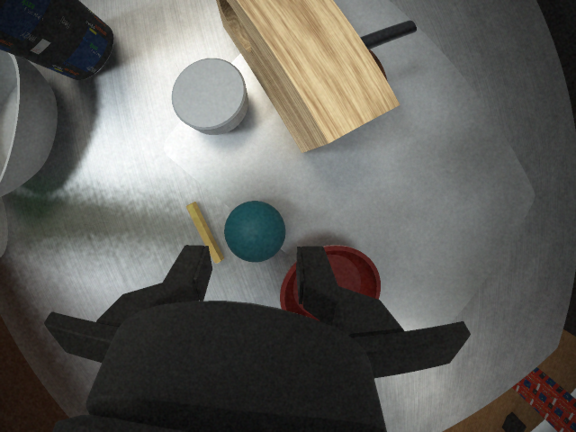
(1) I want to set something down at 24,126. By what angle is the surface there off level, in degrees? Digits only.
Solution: 85
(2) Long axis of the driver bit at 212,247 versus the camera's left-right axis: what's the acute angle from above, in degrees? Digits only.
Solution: 66
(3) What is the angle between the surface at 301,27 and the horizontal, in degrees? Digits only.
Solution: 0
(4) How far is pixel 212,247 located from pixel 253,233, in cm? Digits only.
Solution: 4.9
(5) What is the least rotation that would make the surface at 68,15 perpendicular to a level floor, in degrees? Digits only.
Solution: 0
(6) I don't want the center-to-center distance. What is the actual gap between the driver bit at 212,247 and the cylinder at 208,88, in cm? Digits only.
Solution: 4.8
